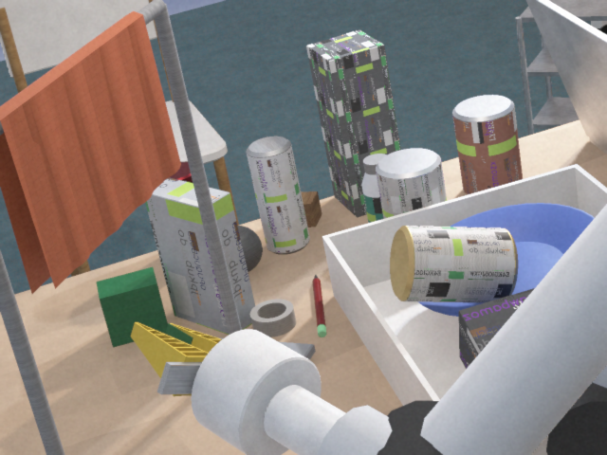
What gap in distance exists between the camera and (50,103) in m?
1.066

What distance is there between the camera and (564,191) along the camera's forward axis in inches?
58.97

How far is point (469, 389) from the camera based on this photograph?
2.822 ft

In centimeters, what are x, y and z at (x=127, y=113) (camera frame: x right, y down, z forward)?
(-15.3, -10.0, 116.6)

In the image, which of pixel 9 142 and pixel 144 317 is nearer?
pixel 9 142

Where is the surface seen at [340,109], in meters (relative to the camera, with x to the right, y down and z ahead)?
(0.044, -0.139, 1.579)

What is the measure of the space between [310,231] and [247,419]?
0.709 m

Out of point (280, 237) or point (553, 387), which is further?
point (280, 237)

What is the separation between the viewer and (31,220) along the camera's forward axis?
108.0 centimetres

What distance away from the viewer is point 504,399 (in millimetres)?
847

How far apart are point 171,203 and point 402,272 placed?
271 millimetres

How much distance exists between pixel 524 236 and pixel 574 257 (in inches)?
21.66

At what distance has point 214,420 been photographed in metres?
0.954

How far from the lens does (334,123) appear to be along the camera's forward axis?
160.7cm

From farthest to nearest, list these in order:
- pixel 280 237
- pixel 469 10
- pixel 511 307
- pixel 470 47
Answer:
pixel 469 10 → pixel 470 47 → pixel 280 237 → pixel 511 307

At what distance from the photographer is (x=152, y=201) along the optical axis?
1429 mm

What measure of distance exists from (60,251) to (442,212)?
524mm

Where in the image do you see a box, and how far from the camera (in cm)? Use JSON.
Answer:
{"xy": [194, 255], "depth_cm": 142.0}
